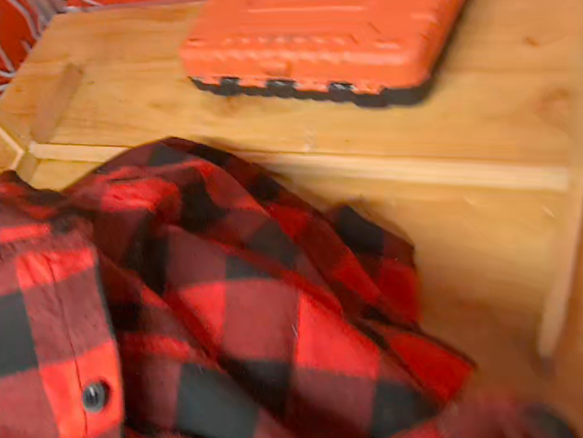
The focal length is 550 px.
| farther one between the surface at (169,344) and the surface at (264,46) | The surface at (264,46) |
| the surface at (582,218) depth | 42.1 cm |
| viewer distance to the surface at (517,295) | 40.4 cm |
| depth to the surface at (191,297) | 28.3 cm |
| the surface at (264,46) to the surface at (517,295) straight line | 31.1 cm |
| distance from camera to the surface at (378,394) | 25.6 cm |
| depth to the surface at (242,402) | 23.4 cm |
